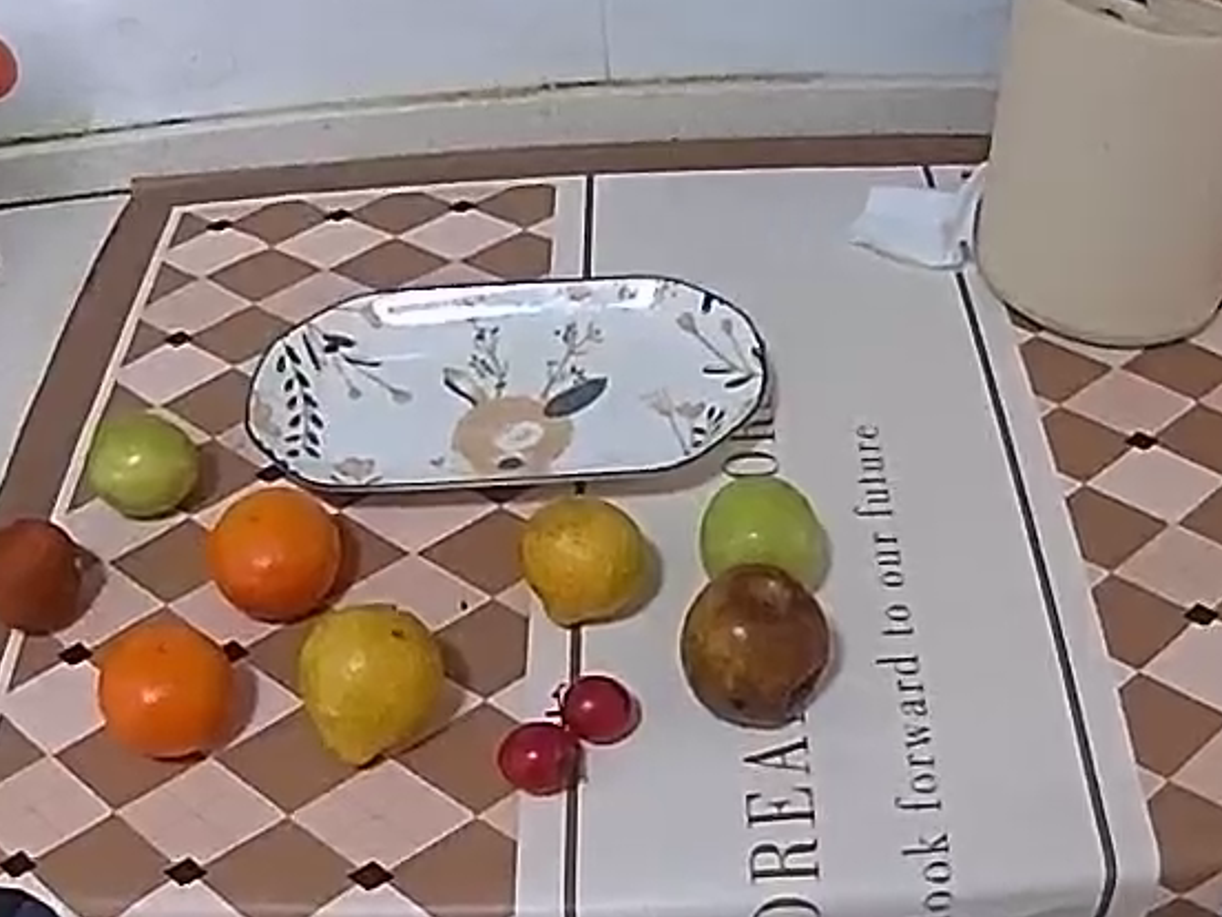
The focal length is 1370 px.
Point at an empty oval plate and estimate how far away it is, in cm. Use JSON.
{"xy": [508, 384], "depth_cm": 75.0}
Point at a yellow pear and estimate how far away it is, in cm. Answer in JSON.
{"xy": [368, 683], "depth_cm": 56.6}
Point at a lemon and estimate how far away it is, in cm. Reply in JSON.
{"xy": [585, 557], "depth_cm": 61.3}
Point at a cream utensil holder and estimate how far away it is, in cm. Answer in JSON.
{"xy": [1127, 169], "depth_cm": 68.0}
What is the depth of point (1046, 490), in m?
0.686
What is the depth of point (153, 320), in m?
0.820
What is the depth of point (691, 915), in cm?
54.0
